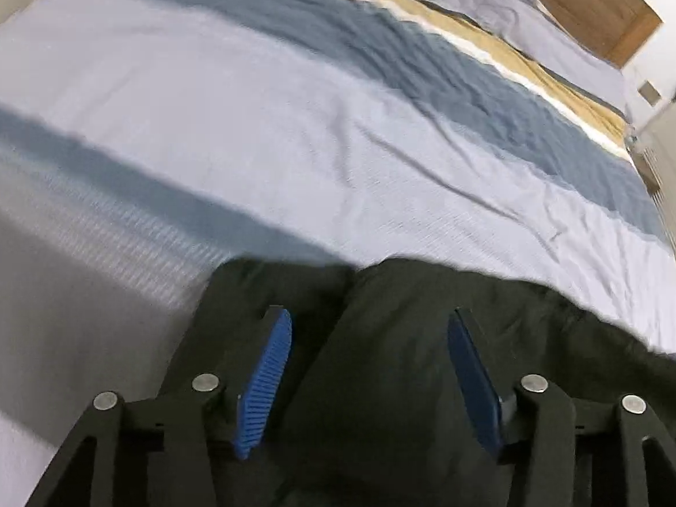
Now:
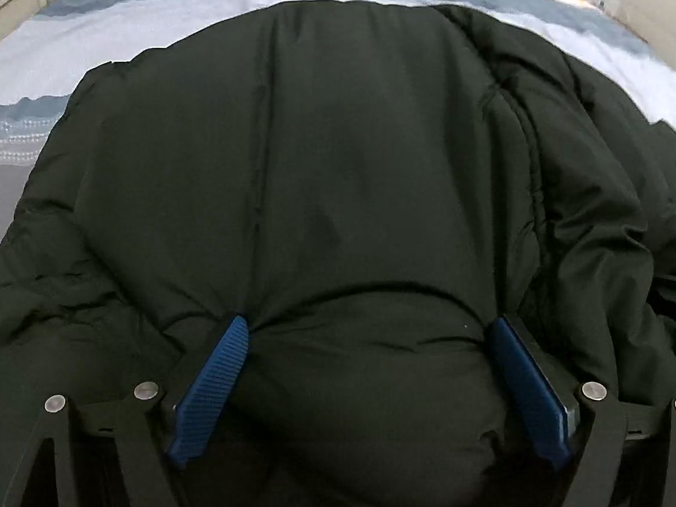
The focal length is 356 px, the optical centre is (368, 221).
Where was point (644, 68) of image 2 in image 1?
[647, 255]
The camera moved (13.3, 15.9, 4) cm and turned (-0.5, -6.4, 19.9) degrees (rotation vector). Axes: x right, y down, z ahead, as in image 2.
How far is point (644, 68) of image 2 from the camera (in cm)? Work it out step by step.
Same point in image 1: (647, 255)
Lens distortion: too large to triangulate
Estimated depth ≈ 52.5 cm
